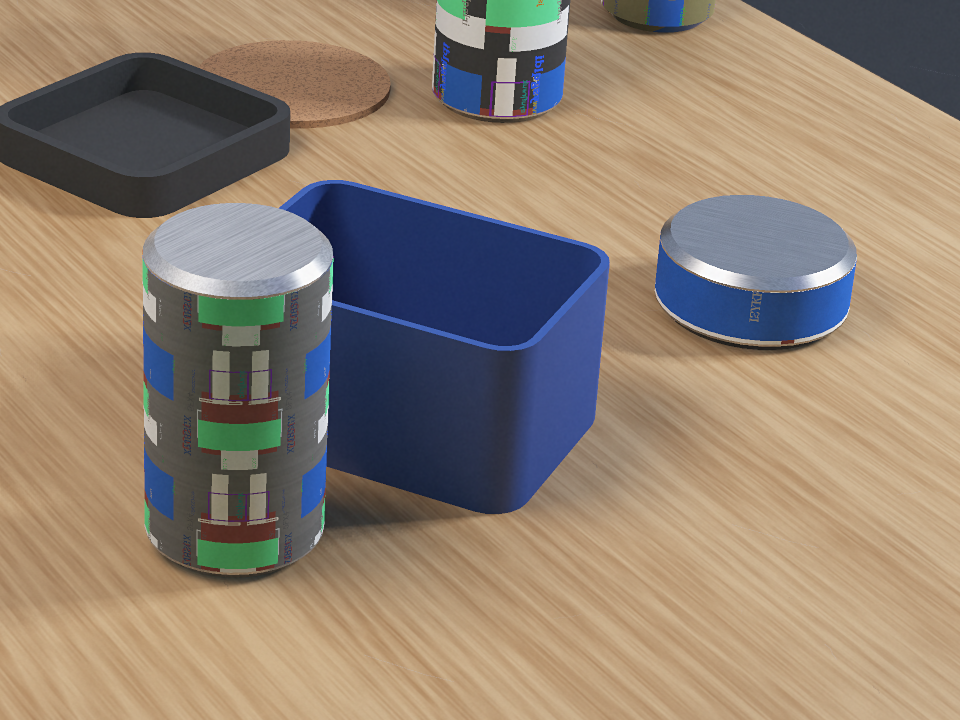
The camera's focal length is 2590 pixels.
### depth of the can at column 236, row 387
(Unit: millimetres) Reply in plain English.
That's 888 mm.

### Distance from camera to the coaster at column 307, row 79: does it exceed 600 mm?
yep

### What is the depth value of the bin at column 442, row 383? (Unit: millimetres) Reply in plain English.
About 959 mm.

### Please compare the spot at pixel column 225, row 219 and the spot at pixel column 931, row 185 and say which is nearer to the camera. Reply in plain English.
The spot at pixel column 225, row 219 sits closer.

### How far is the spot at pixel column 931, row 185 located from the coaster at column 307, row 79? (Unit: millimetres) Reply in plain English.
315 mm or so.

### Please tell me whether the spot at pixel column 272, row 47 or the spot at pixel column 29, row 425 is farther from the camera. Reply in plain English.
It would be the spot at pixel column 272, row 47.

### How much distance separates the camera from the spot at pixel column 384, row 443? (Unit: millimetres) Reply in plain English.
983 mm, roughly.

